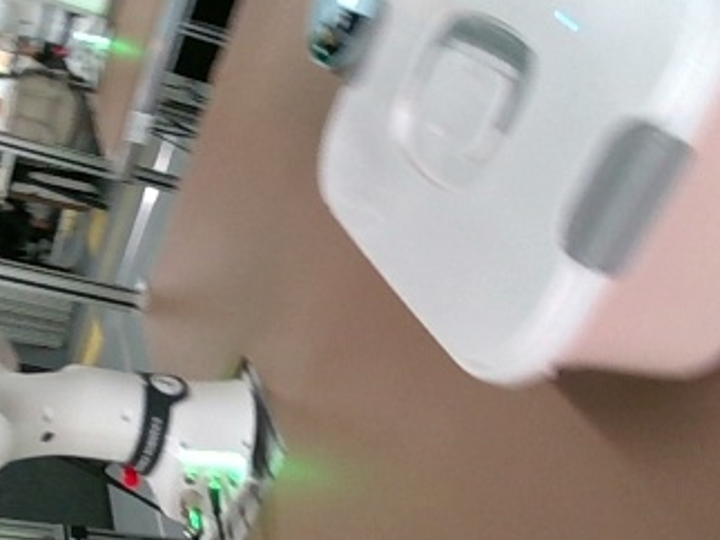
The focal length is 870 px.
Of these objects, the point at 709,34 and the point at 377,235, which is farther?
the point at 377,235

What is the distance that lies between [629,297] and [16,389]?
2.244 ft

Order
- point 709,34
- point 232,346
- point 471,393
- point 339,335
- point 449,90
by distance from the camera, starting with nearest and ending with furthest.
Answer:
point 709,34, point 449,90, point 471,393, point 339,335, point 232,346

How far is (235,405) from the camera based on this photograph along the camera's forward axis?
104.9 centimetres

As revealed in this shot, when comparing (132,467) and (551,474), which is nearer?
(551,474)

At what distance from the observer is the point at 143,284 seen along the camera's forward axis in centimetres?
166.6

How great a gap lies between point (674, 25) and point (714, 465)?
245 mm

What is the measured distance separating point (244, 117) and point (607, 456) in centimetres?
91.4

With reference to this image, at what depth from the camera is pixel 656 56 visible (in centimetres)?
41.2

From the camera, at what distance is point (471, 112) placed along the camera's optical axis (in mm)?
522

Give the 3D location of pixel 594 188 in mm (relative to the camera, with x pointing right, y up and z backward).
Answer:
(107, 37, -425)

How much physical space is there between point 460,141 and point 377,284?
0.366 metres

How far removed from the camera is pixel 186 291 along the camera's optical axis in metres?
1.422

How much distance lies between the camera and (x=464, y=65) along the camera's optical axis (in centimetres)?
53.9

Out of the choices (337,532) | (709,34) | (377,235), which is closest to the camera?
(709,34)

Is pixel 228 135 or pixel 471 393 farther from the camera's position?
pixel 228 135

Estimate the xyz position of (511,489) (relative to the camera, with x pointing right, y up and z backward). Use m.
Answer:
(0.109, -0.161, -0.643)

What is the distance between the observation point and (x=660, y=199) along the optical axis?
0.415 metres

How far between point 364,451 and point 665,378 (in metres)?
0.345

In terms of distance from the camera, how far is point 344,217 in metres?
0.634

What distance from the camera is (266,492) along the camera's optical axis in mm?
990

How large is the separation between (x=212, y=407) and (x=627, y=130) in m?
0.723

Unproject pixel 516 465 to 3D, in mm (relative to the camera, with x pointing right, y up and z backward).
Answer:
(112, -143, -644)
